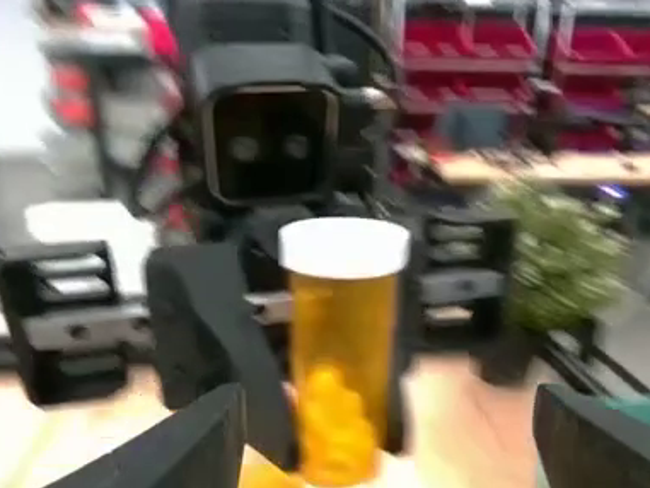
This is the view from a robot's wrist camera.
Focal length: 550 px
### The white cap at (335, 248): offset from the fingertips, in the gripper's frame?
left by 0.4 inches, up by 1.1 inches, forward by 0.4 inches

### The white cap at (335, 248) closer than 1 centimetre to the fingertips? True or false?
false

